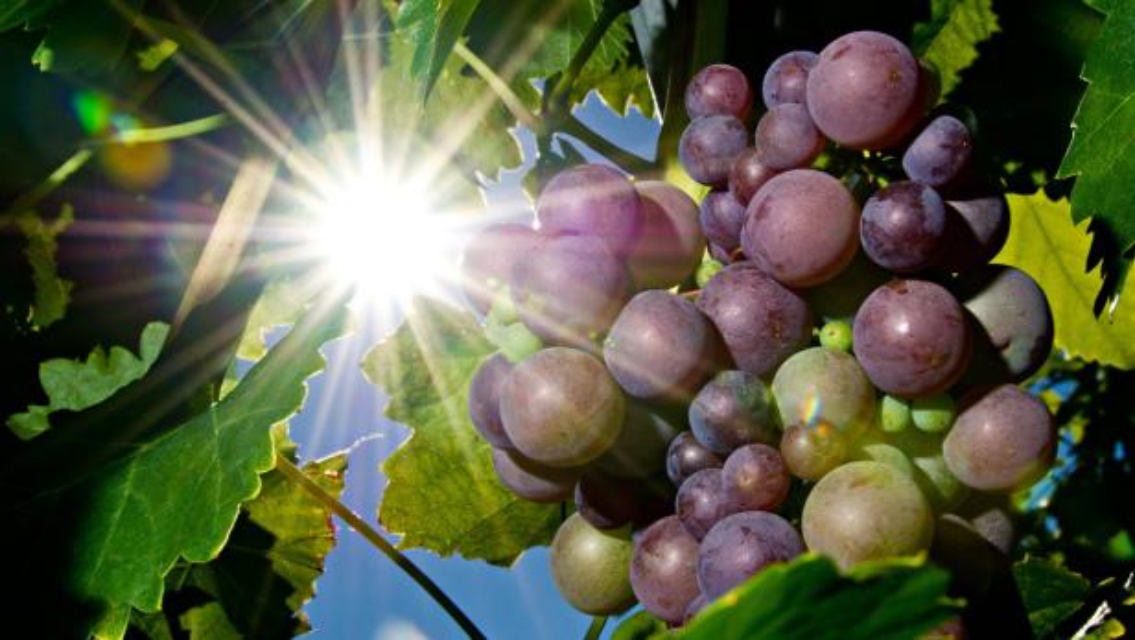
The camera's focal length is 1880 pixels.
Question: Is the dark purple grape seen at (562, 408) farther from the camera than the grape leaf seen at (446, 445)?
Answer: no

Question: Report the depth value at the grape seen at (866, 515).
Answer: 9.5 inches

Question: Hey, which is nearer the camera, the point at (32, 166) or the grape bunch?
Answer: the grape bunch

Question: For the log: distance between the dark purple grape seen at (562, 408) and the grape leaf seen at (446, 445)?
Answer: 3.6 inches

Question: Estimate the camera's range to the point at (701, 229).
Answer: 11.1 inches

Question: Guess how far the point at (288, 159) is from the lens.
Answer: 15.8 inches

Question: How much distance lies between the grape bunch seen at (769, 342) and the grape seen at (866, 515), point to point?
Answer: 1.2 inches

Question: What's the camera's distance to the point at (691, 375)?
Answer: 10.2 inches

